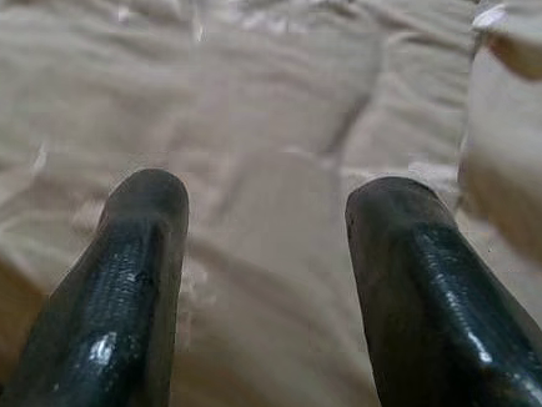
closer to viewer point (139, 1) vs point (202, 274) ... point (202, 274)
nearer the camera, point (329, 89) or point (287, 254) ... point (287, 254)
point (292, 180) observed depth ... 12.3 inches
sensor-to-point (261, 340) distance ... 11.0 inches
point (533, 209) depth ... 10.4 inches
